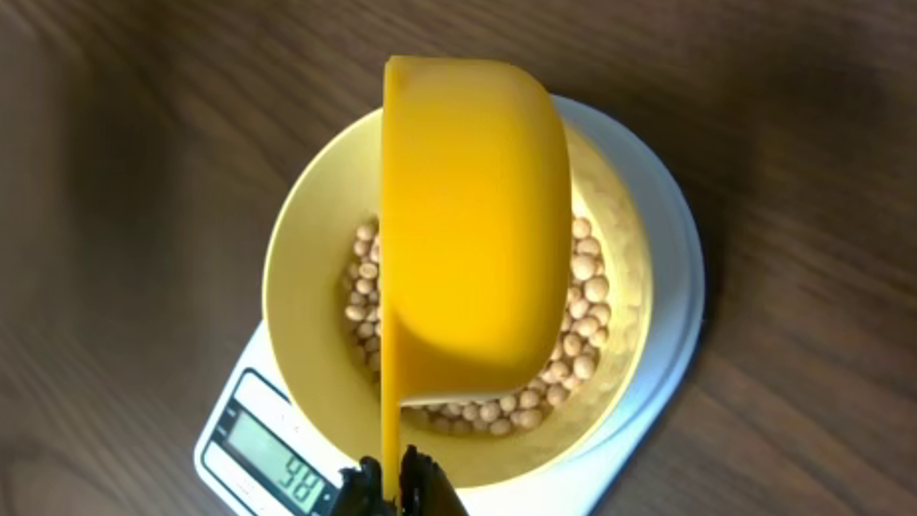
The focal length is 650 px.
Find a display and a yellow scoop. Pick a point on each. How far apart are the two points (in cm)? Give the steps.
Display: pixel (284, 467), depth ≈ 27.7 cm
Yellow scoop: pixel (477, 195), depth ≈ 9.8 cm
Difference across the image ≈ 10.5 cm
Depth difference = 27.7 - 9.8 = 17.9 cm
Distance = √(difference across the image² + depth difference²) = √(10.5² + 17.9²) = 20.8 cm
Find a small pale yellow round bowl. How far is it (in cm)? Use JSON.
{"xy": [332, 203], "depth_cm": 22.3}
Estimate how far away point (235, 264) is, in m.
0.32
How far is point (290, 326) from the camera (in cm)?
21.6
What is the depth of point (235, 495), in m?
0.29
